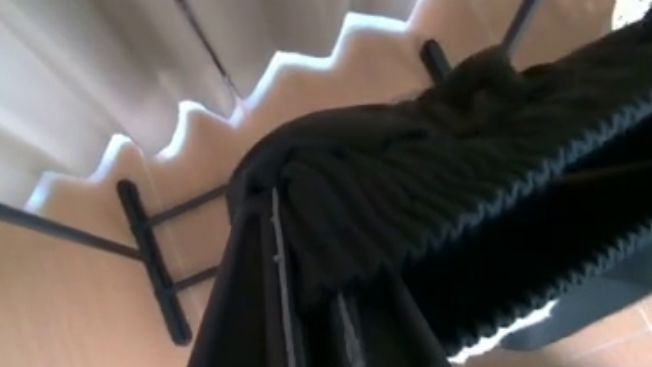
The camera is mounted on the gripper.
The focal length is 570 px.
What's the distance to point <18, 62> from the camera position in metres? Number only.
0.85
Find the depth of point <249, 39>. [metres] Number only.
1.12
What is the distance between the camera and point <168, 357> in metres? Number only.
1.22
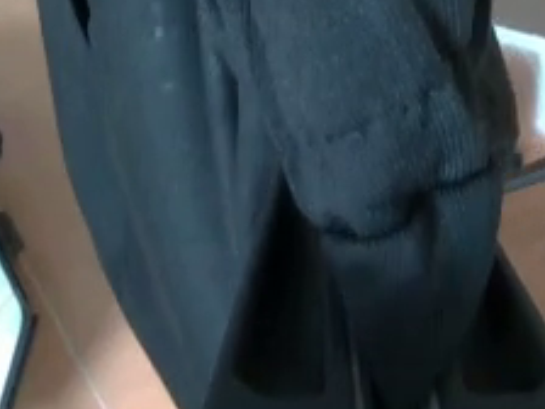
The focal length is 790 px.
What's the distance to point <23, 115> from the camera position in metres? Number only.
1.15
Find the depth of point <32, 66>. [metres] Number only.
1.17
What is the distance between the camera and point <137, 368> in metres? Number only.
1.15
